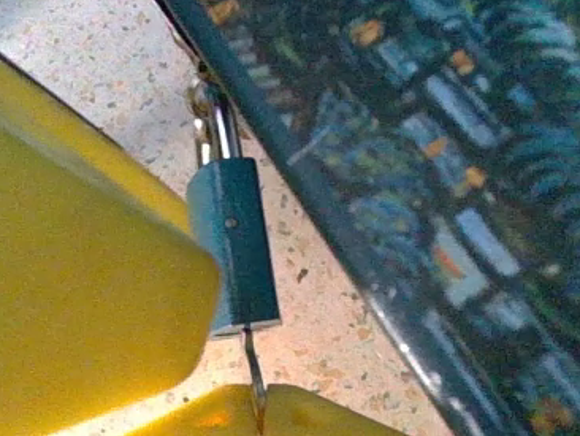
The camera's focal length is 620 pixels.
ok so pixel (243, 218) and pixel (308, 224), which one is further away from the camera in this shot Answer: Pixel (308, 224) is the more distant one.
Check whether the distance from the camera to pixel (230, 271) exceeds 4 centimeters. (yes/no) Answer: Yes
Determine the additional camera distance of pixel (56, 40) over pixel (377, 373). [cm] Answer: It's 8 centimeters farther away.
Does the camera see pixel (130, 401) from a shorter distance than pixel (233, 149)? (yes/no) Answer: Yes
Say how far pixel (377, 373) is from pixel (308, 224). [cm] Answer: Looks like 4 centimeters.
